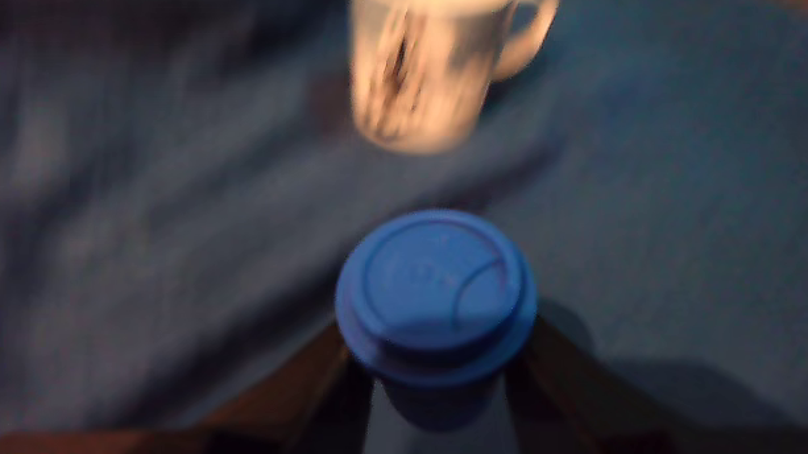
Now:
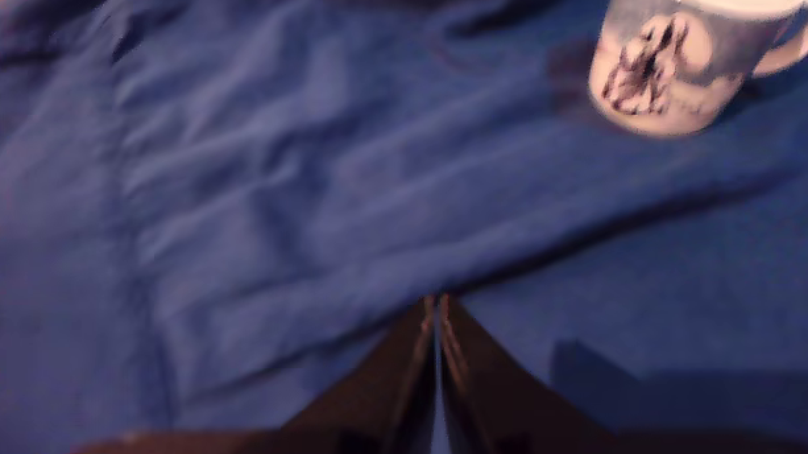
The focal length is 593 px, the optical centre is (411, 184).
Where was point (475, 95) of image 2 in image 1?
[227, 141]
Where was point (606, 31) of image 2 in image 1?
[352, 56]
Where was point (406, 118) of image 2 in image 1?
[145, 177]
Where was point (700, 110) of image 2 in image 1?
[454, 120]
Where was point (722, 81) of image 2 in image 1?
[467, 85]
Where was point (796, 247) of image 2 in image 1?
[565, 232]
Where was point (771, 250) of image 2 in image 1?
[543, 240]
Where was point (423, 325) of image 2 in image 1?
on the gripper
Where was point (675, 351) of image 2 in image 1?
hidden
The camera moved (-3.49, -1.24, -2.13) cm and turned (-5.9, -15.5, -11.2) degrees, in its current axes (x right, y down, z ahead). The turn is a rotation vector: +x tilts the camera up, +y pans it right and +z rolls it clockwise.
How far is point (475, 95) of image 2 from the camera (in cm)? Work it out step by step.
In image 1: (227, 141)
Lens distortion: small
Without the rotation = (227, 141) rotated by (5.9, 15.5, 11.2) degrees = (408, 63)
Disparity in x = 408 - 475 = -67 px
Pixels from centre = 408 - 411 = -3 px
Depth = (focal length * move right - pixels from centre * move ahead) / disparity = (593 * (-3.49) - (-3) * (-2.13)) / (-67) = (-2069.57 - 6.39) / (-67) = -2075.96 / (-67) = 31.0 cm
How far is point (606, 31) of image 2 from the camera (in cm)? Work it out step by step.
In image 1: (352, 56)
Lens distortion: small
Without the rotation = (352, 56) rotated by (5.9, 15.5, 11.2) degrees = (547, -6)
Disparity in x = 547 - 606 = -59 px
Pixels from centre = 547 - 411 = 136 px
Depth = (focal length * move right - pixels from centre * move ahead) / disparity = (593 * (-3.49) - 136 * (-2.13)) / (-59) = (-2069.57 - (-289.68)) / (-59) = -1779.89 / (-59) = 30.2 cm
